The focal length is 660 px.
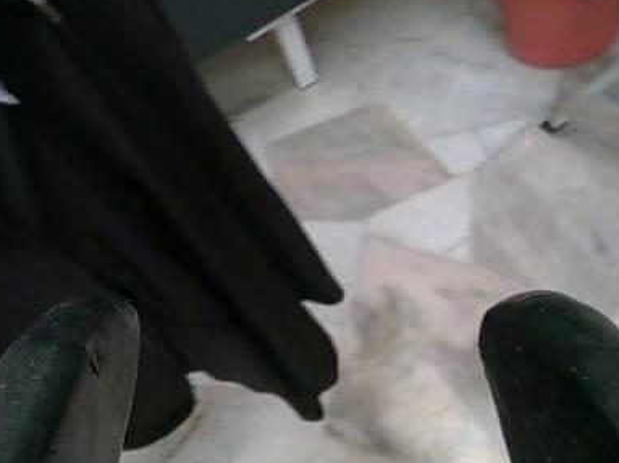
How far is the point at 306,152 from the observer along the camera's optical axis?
109.1 centimetres

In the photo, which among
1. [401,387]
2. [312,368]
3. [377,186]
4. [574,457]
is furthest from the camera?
[377,186]

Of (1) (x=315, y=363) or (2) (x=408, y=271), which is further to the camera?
(2) (x=408, y=271)

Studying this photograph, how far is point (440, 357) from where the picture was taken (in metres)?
0.838

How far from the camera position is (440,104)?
3.549 ft

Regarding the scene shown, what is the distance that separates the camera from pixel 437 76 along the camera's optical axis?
3.671ft

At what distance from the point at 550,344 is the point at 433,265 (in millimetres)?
847

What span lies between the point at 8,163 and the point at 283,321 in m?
0.309

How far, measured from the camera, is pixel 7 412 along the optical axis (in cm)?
6.1

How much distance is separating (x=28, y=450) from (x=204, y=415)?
0.845m

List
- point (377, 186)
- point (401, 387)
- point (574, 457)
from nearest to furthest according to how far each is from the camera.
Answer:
point (574, 457), point (401, 387), point (377, 186)

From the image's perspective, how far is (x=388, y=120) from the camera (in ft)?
3.574

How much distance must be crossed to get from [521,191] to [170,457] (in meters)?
0.612

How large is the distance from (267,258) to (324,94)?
0.656 meters

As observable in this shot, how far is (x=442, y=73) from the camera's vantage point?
1.118 m

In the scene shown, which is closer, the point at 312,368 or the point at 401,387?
the point at 312,368

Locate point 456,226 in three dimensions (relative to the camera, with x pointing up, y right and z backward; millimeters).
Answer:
(5, 207, -942)

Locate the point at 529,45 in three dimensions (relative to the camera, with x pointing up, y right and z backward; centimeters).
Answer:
(28.3, 33.5, -104.0)

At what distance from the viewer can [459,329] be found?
0.854 m

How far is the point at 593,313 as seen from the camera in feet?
0.285

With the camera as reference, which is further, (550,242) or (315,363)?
(550,242)

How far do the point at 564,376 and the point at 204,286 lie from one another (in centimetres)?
42.6

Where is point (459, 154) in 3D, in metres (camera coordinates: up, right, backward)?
(0.116, 0.226, -1.015)
